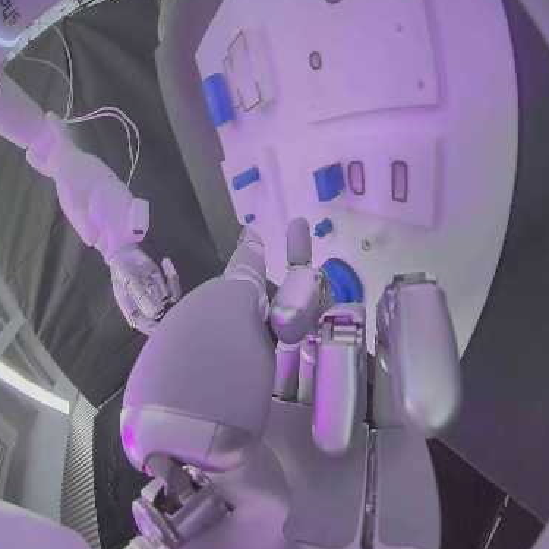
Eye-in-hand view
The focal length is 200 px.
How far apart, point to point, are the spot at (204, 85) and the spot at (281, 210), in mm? The distance is about 184 mm.
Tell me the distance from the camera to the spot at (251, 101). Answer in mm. Its depth is about 189 mm.
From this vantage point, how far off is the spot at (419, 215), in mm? The depth is 118 mm.
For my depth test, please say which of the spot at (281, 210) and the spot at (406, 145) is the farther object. That would be the spot at (281, 210).
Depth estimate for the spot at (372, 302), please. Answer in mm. Roughly 206 mm from the viewpoint.
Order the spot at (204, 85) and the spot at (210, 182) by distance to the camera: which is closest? It looks like the spot at (204, 85) is nearer.
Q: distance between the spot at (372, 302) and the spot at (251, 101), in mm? Looks like 222 mm.
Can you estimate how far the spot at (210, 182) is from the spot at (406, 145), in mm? Roughly 491 mm.
